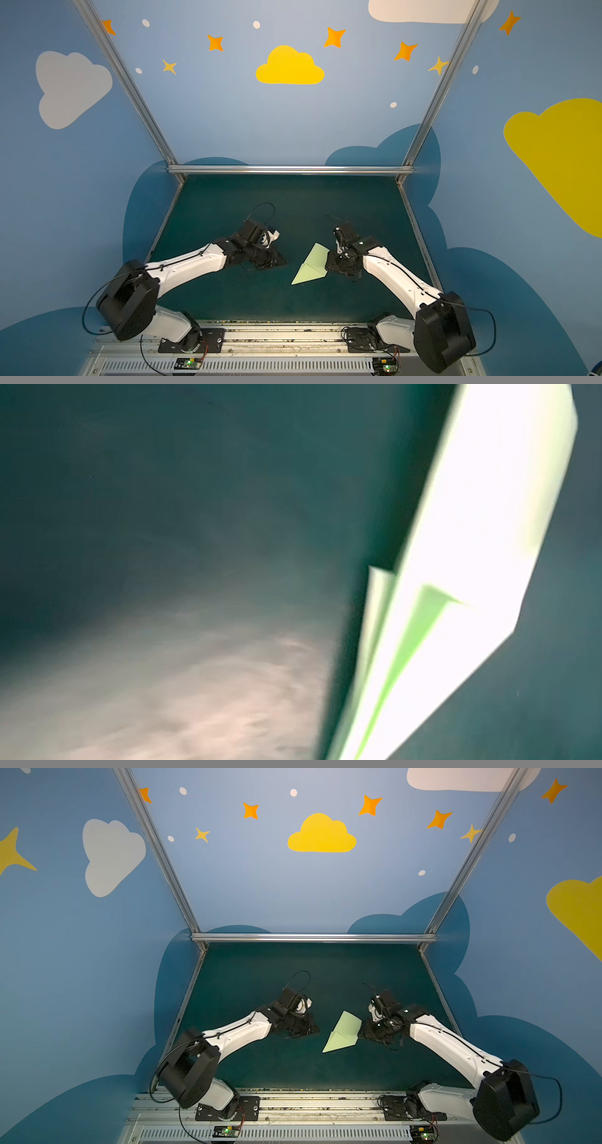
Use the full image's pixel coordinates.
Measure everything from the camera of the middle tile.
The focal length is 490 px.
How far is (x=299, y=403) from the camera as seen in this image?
0.160 metres

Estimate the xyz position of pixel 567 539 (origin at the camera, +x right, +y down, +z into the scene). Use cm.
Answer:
(14.4, -1.7, 24.4)

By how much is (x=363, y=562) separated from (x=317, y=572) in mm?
19

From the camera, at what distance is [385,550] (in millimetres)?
183

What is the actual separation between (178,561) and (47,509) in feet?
0.096

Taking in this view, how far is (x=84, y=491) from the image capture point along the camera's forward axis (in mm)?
138

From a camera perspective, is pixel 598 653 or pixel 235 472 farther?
pixel 598 653

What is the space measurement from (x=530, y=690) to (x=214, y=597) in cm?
18.4

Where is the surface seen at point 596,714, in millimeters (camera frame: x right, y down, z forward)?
(202, 93, 297)

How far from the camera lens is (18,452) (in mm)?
132

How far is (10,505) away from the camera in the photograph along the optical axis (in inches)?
5.23

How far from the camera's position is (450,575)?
7.74 inches

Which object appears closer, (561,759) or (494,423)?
(494,423)

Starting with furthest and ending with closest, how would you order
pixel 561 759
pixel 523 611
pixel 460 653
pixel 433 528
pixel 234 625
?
pixel 561 759 > pixel 523 611 > pixel 460 653 > pixel 433 528 > pixel 234 625

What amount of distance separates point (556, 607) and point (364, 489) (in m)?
0.146

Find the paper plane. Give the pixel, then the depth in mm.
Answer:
[462, 574], 200 mm

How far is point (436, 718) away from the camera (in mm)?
212

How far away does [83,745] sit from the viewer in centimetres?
14.6
